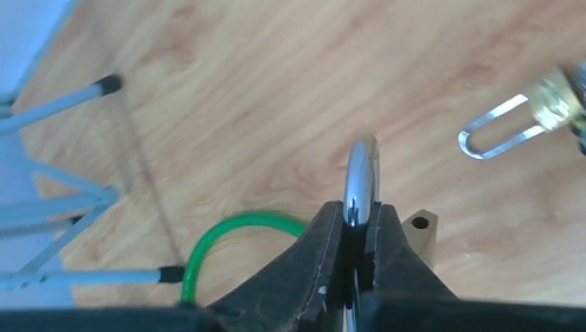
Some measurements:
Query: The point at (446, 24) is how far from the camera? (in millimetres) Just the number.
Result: 320
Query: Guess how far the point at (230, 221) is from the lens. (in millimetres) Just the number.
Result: 495
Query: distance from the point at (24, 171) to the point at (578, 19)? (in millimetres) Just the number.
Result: 849
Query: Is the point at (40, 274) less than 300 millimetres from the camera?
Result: no
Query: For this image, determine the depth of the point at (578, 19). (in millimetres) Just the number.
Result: 262
